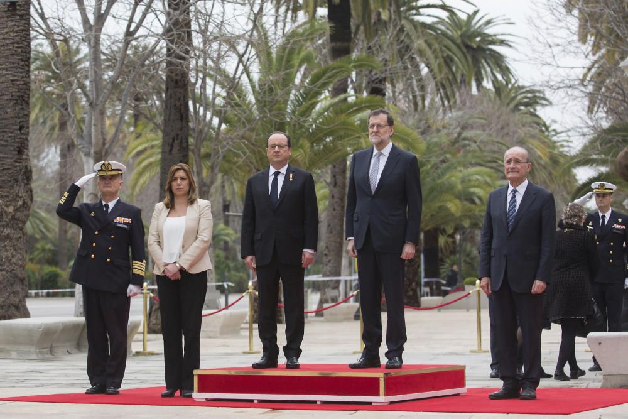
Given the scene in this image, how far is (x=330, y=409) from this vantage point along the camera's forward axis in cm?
1517

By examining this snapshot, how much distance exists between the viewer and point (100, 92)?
3637 cm

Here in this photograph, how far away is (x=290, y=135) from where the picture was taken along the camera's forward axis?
49719 mm

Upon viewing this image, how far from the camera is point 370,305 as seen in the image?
16516mm

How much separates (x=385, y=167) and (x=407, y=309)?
5484 cm

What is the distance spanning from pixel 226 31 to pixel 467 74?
38200 mm

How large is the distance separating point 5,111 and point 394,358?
47.1 ft

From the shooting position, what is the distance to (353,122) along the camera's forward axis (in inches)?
1935

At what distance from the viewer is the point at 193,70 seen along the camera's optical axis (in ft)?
128

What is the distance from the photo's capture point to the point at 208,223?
1761 cm

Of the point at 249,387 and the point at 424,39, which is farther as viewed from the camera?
the point at 424,39

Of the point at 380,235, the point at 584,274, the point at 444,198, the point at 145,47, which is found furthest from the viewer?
the point at 444,198

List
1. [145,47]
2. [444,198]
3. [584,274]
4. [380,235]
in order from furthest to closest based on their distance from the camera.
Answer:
[444,198] → [145,47] → [584,274] → [380,235]

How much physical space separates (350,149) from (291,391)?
117ft

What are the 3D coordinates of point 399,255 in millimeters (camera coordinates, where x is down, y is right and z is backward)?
(382, 709, -16281)

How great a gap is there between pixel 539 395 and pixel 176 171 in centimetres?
380

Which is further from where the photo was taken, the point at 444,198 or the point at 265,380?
the point at 444,198

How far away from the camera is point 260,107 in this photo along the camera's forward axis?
46.9 m

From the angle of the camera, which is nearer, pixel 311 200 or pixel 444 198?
pixel 311 200

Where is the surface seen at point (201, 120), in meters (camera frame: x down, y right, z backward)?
(-2.11, -2.67, -46.47)

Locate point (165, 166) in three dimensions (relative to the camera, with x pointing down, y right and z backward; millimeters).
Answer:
(-874, -2996, -39406)

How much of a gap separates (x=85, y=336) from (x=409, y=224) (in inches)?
586

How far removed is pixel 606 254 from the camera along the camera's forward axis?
2275cm
